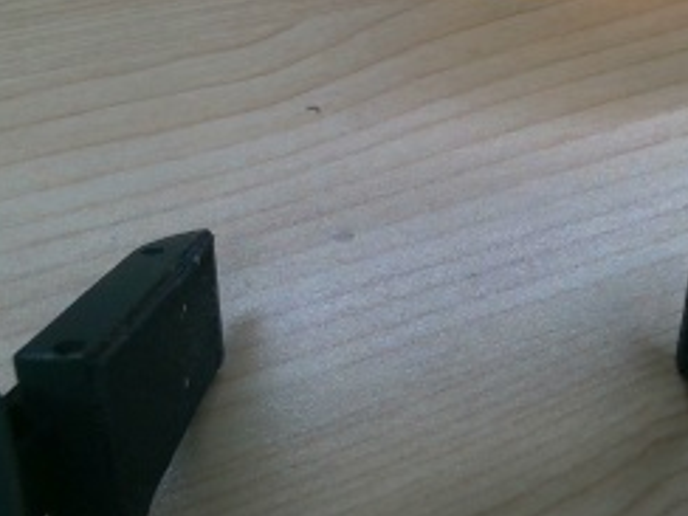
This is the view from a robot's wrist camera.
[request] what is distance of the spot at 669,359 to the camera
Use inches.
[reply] About 3.9 in
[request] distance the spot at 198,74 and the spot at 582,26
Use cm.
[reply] About 8.6 cm
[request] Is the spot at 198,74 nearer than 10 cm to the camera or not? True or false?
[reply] False
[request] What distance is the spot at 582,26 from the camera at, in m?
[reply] About 0.133 m
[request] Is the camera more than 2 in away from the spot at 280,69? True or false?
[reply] True
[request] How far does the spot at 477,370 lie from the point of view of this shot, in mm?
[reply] About 101 mm
